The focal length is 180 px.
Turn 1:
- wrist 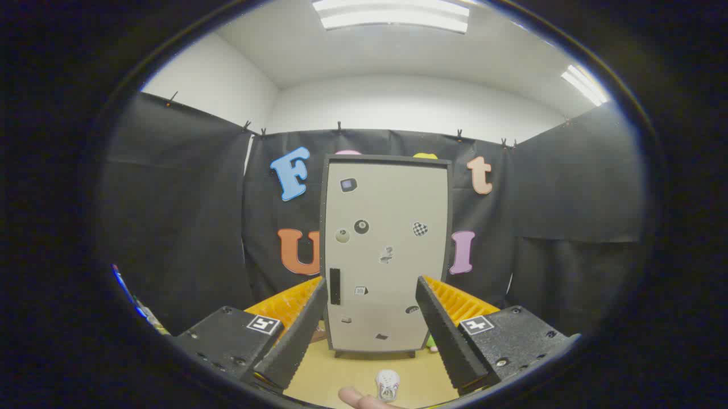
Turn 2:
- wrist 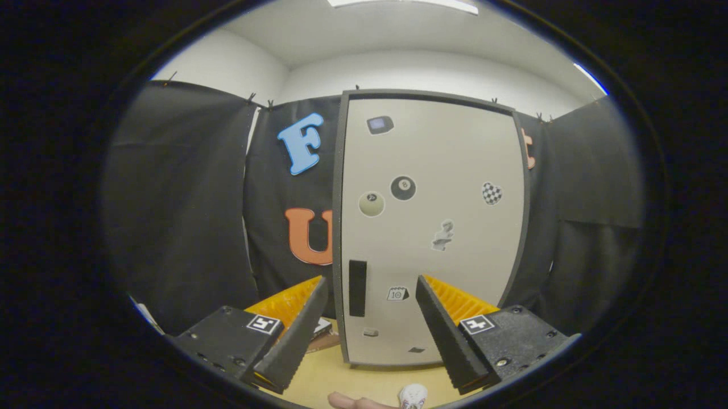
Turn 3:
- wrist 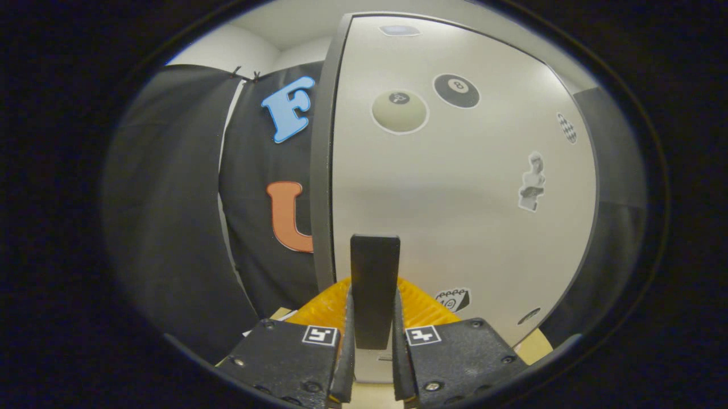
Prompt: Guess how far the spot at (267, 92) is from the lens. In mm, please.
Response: About 599mm

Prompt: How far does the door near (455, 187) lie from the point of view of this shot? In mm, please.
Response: About 152mm

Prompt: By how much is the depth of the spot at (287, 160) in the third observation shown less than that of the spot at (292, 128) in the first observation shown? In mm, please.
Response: 672mm

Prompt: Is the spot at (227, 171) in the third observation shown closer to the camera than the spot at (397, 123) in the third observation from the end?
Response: Yes

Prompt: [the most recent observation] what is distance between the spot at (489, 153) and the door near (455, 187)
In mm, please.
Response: About 59mm

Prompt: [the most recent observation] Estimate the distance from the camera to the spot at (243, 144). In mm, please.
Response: About 606mm

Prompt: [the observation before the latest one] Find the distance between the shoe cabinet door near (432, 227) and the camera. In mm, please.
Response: About 310mm

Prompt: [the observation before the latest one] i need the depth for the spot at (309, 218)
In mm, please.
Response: About 801mm

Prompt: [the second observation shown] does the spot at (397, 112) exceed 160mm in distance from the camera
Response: Yes

